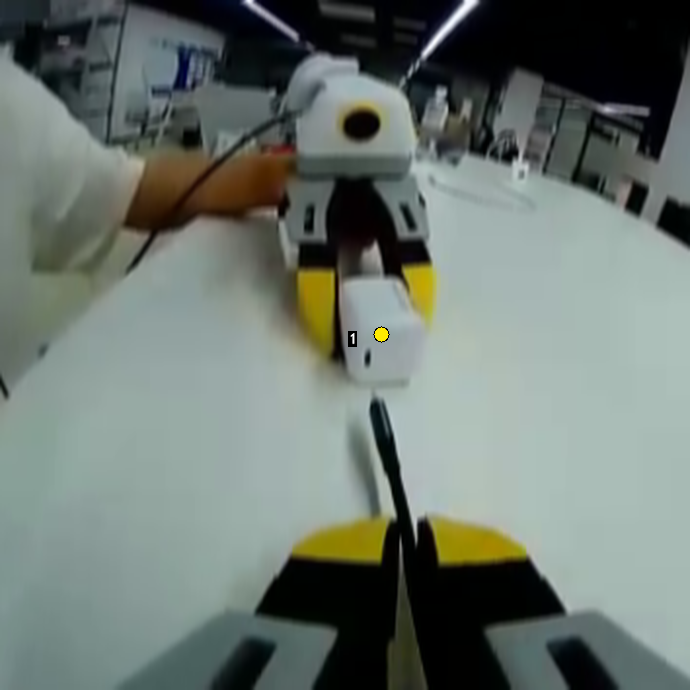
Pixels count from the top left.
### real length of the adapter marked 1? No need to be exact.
The longest side of the adapter marked 1 is approximately 2 inches.

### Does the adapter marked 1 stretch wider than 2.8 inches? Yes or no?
No

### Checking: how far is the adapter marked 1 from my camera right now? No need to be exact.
Looking through the camera, the adapter marked 1 is about 7 inches away.

